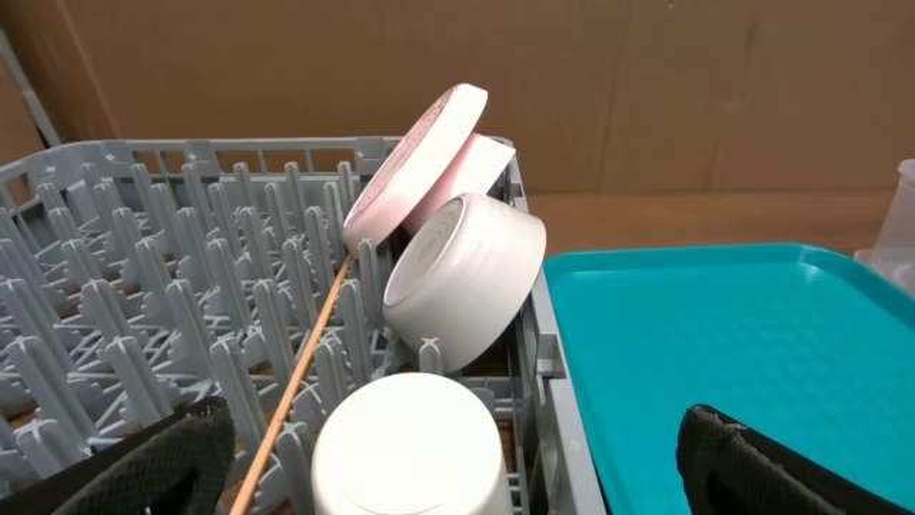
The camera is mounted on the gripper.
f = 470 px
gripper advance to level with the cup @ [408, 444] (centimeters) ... 2.9
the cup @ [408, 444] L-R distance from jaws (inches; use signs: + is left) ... 0.6
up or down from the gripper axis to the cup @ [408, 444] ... down
